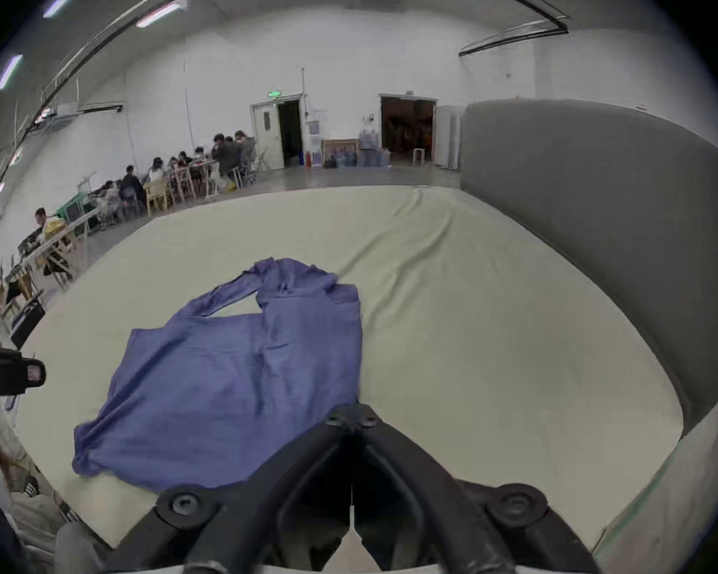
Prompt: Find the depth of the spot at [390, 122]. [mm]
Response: The camera is separated from the spot at [390, 122] by 5932 mm.

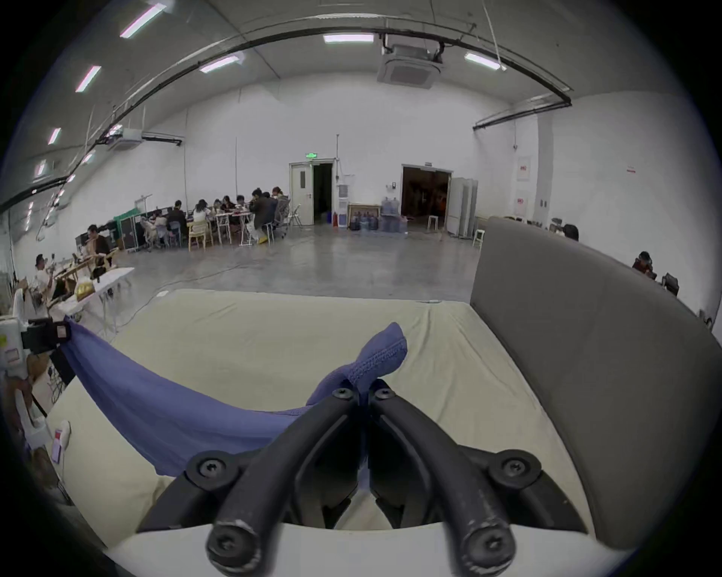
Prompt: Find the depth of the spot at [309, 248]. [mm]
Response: The camera is separated from the spot at [309, 248] by 4180 mm.

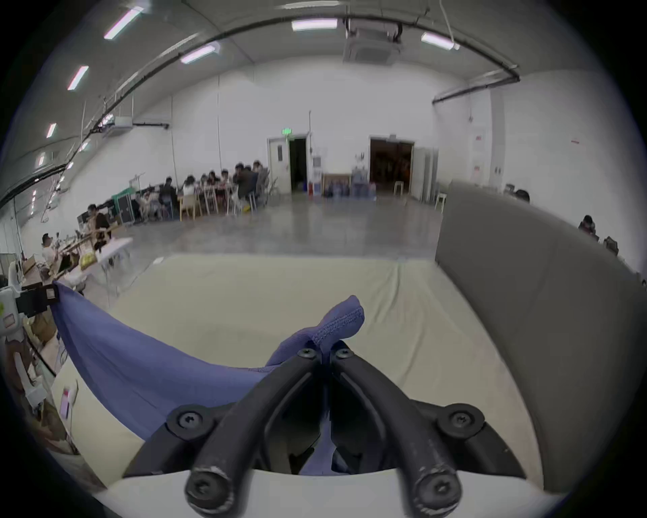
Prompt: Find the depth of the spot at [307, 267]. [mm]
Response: The camera is separated from the spot at [307, 267] by 1060 mm.

